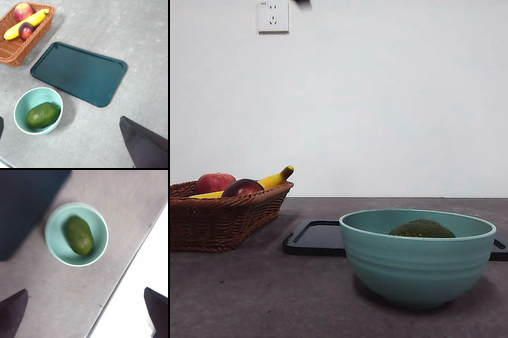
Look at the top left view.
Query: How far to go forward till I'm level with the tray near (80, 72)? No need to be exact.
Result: 35 centimetres
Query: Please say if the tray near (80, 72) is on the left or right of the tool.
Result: right
